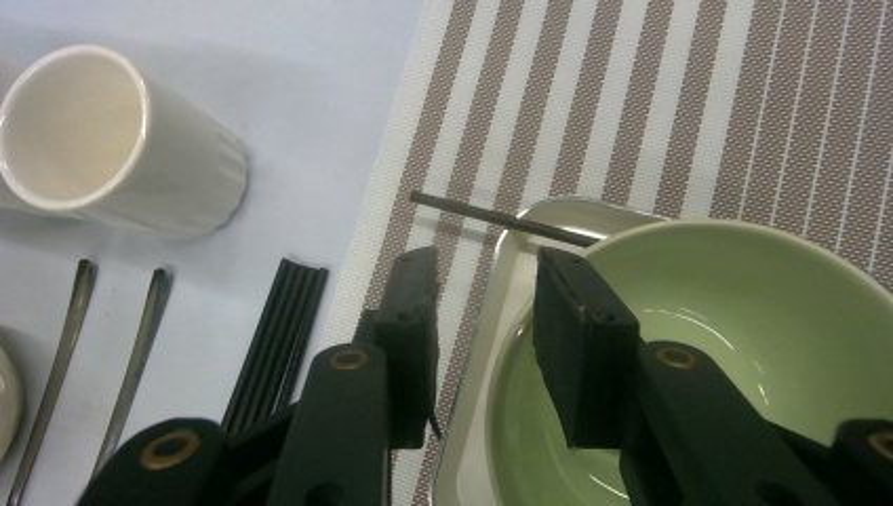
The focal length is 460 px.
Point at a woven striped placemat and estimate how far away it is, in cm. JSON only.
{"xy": [683, 108], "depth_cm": 20.3}
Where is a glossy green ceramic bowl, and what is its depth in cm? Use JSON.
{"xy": [733, 289], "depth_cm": 15.5}
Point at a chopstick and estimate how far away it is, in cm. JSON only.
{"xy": [270, 367], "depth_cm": 20.9}
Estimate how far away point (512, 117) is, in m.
0.213
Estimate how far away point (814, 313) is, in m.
0.140
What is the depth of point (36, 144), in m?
0.177
